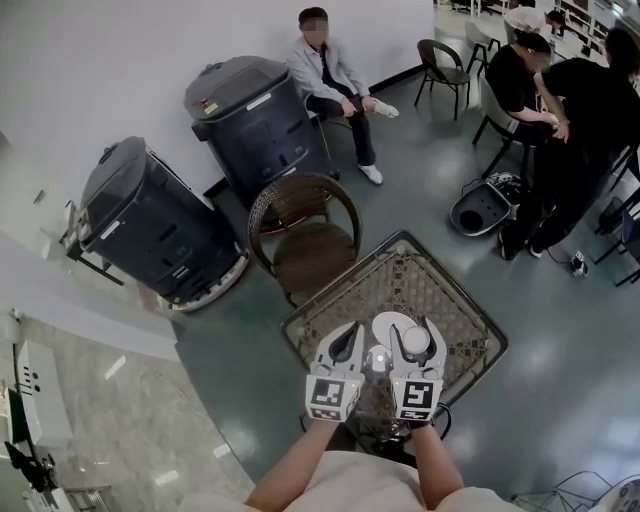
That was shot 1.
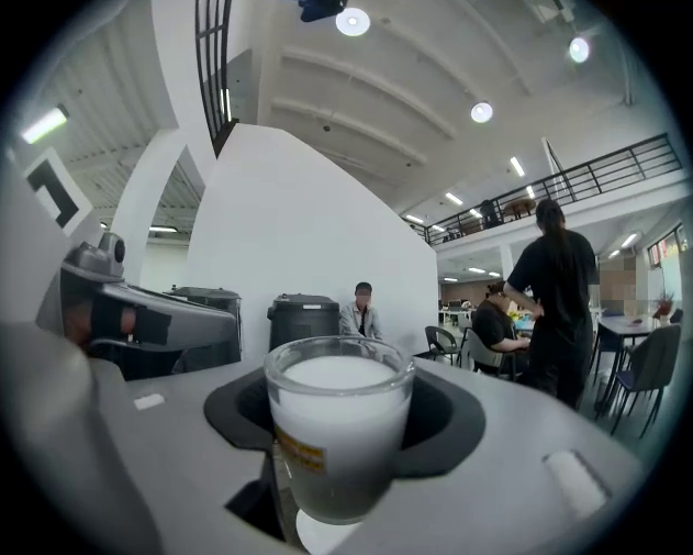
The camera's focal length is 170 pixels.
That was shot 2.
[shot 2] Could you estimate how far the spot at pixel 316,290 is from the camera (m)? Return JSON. {"value_m": 1.91}
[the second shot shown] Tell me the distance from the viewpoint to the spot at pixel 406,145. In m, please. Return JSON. {"value_m": 4.47}
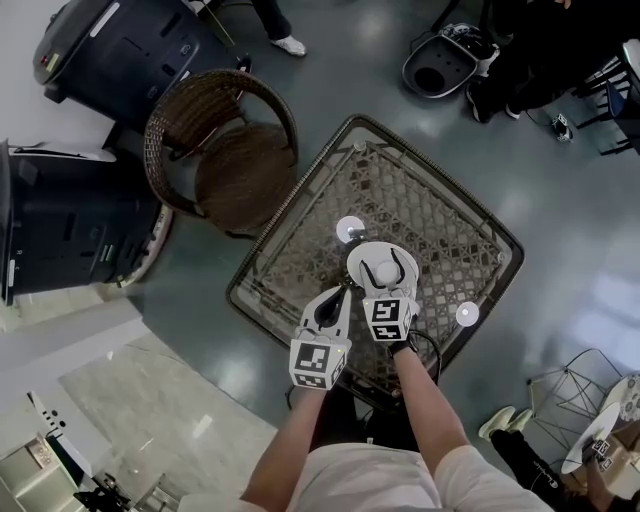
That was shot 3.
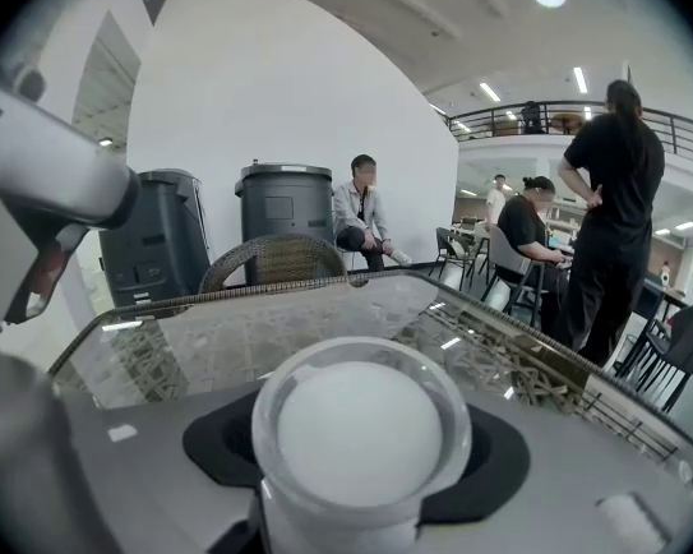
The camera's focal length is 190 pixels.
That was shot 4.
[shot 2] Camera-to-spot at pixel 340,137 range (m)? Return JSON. {"value_m": 4.24}
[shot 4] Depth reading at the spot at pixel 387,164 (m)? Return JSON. {"value_m": 1.94}
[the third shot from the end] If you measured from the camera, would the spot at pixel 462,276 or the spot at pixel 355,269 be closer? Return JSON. {"value": "spot at pixel 355,269"}
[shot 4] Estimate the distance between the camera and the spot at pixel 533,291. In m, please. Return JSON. {"value_m": 0.99}
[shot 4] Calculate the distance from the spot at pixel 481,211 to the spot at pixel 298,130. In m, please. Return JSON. {"value_m": 7.47}
